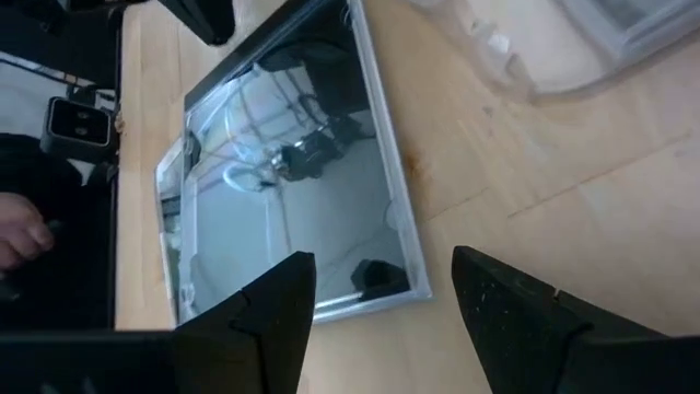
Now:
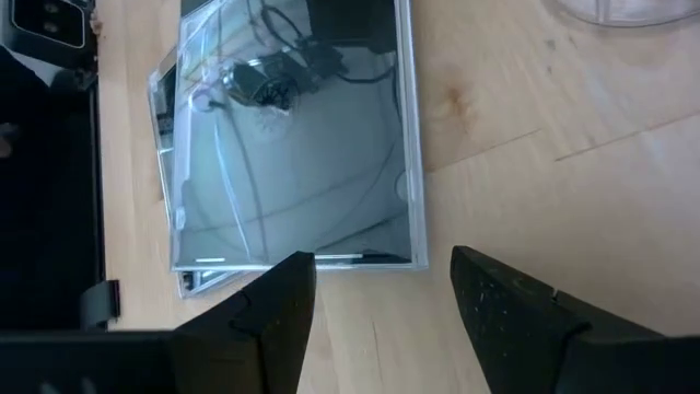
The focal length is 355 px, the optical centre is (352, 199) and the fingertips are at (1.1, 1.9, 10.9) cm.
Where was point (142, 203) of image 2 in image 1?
[147, 284]
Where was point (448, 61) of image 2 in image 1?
[404, 132]
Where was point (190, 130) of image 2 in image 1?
[197, 209]
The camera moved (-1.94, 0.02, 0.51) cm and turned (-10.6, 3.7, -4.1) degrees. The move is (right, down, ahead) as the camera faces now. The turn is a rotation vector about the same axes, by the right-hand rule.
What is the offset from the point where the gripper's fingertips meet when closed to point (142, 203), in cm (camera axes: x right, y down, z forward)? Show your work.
Same point in image 1: (147, 284)
Lens distortion: small
Without the rotation = (147, 284) rotated by (10.6, -3.7, 4.1) degrees = (117, 203)
Shift in x = 117 - 142 = -25 px
Pixels from centre = 117 - 352 = -235 px
Depth = (focal length * move right - pixels from centre * move ahead) / shift = (355 * (-1.94) - (-235) * 0.51) / (-25) = (-688.7 - (-119.85)) / (-25) = -568.85 / (-25) = 22.8 cm
Right of the camera = (x - centre x) * depth / focal length = (142 - 352) * 22.8 / 355 = -13.5 cm
Down from the camera = (y - centre y) * depth / focal length = (203 - 199) * 22.8 / 355 = 0.3 cm
Offset = (right, down, depth) - fingertips = (-13.5, 0.3, 22.8) - (1.1, 1.9, 10.9) = (-14.6, -1.6, 11.9) cm
If I closed now, would that point be between the fingertips? no
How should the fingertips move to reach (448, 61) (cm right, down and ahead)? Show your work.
Same point in image 1: (404, 132)
Lens distortion: small
Without the rotation = (404, 132) rotated by (10.6, -3.7, 4.1) degrees = (390, 65)
Shift in x = 390 - 448 = -58 px
Pixels from centre = 390 - 352 = 38 px
Depth = (focal length * move right - pixels from centre * move ahead) / shift = (355 * (-1.94) - 38 * 0.51) / (-58) = (-688.7 - 19.38) / (-58) = -708.08 / (-58) = 12.2 cm
Right of the camera = (x - centre x) * depth / focal length = (448 - 352) * 12.2 / 355 = 3.3 cm
Down from the camera = (y - centre y) * depth / focal length = (61 - 199) * 12.2 / 355 = -4.7 cm
Offset = (right, down, depth) - fingertips = (3.3, -4.7, 12.2) - (1.1, 1.9, 10.9) = (2.2, -6.6, 1.3) cm
If I closed now, would that point be between the fingertips? no
